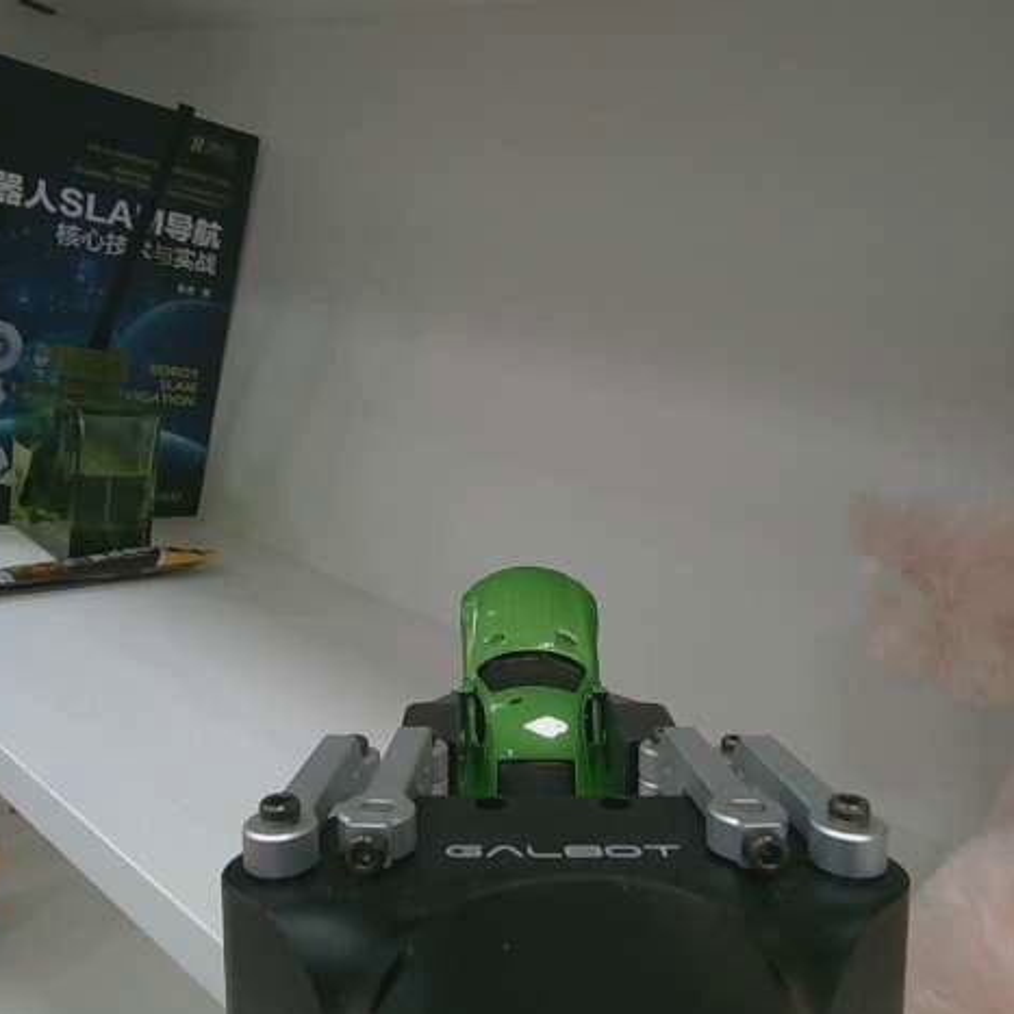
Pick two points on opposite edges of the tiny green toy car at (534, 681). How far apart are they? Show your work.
Real size ≈ 3.4 cm
Edge pixels: (463, 681), (600, 681)
Size in pixels = 600 - 463 = 137 px
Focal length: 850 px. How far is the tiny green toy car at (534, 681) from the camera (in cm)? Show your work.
Depth = focal length · real size / size in pixels = 850 · 3.4 / 137 = 21.1 cm
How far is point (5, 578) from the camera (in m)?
0.411
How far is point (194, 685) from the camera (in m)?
0.358
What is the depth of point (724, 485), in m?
0.376
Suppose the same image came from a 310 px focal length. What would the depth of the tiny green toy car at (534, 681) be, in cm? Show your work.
Depth = focal length · real size / size in pixels = 310 · 3.4 / 137 = 7.7 cm
